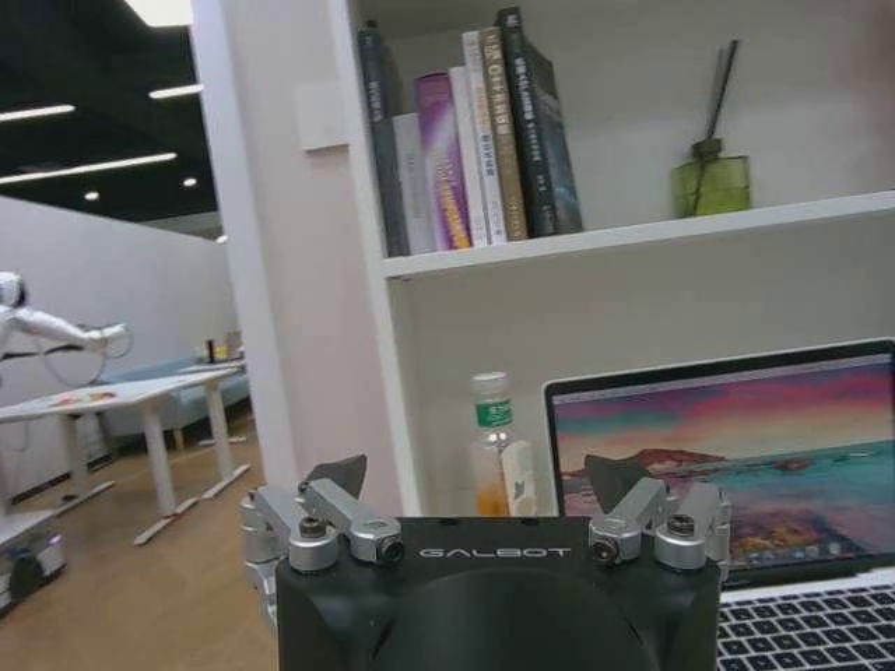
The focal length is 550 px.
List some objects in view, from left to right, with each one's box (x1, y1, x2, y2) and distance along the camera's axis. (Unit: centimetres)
- white table: [0, 368, 250, 545]; 296.2 cm
- blue sofa: [98, 358, 249, 439]; 486.7 cm
- white light switch: [295, 81, 347, 151]; 79.4 cm
- book: [358, 24, 410, 256]; 60.6 cm
- book: [393, 113, 435, 254]; 63.7 cm
- book: [415, 73, 471, 250]; 62.2 cm
- book: [449, 66, 489, 247]; 59.9 cm
- book: [461, 31, 508, 245]; 54.5 cm
- clear plastic bottle: [471, 372, 513, 517]; 60.8 cm
- book: [481, 28, 527, 240]; 59.3 cm
- book: [496, 7, 582, 238]; 61.3 cm
- laptop: [544, 340, 895, 671]; 46.3 cm
- green glass reed diffuser: [673, 39, 751, 218]; 75.2 cm

